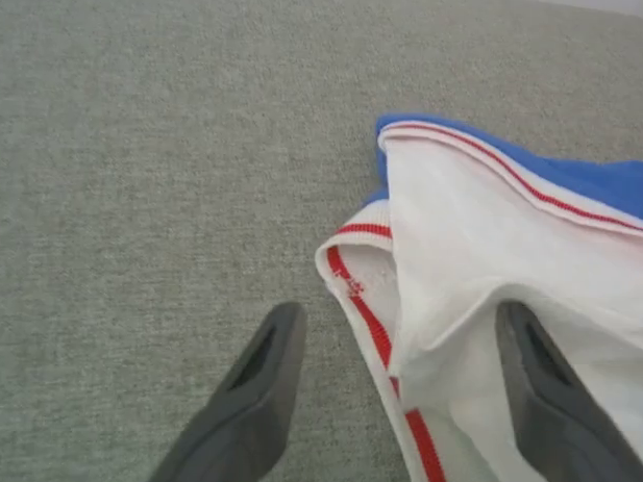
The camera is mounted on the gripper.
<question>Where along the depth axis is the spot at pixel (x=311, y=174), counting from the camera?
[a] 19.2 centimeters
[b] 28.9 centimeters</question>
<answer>a</answer>
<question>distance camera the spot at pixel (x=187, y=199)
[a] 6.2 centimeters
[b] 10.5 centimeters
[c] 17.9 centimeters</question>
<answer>c</answer>
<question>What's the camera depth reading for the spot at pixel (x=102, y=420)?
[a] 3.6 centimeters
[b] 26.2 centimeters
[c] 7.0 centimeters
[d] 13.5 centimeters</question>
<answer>d</answer>
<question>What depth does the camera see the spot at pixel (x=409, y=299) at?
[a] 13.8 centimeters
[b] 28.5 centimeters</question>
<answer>a</answer>
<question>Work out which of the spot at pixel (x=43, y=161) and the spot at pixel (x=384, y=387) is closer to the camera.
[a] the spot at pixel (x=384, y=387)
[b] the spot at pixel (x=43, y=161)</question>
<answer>a</answer>
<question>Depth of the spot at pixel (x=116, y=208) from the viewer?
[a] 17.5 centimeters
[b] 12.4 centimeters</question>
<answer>a</answer>
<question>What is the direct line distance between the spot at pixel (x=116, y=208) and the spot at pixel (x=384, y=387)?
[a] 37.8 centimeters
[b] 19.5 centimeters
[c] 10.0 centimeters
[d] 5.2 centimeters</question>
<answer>c</answer>
